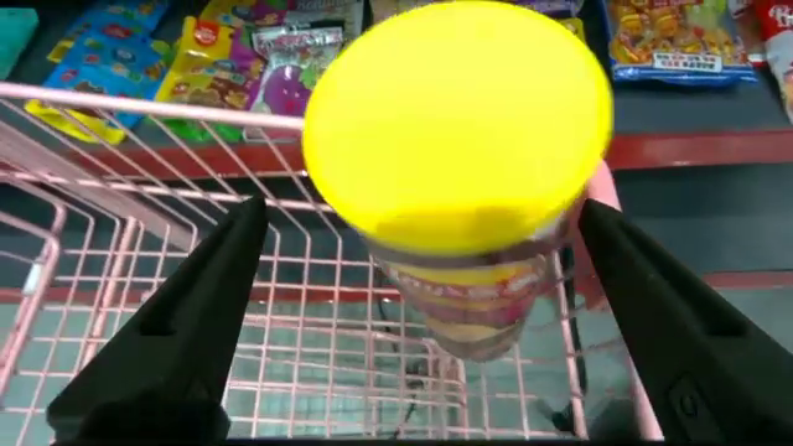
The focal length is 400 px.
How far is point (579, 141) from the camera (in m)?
0.09
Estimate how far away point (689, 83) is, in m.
0.45
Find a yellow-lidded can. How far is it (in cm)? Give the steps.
Location: (459, 130)
Opposite edges: (370, 243), (598, 62)
Span in pixels = √((598 − 370)² + (243 − 62)²) = 291 px
Actual span ≈ 6.7 cm
Depth = focal length × actual span / span in pixels = 400 × 6.7 / 291 = 9.2 cm
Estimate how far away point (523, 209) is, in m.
0.08
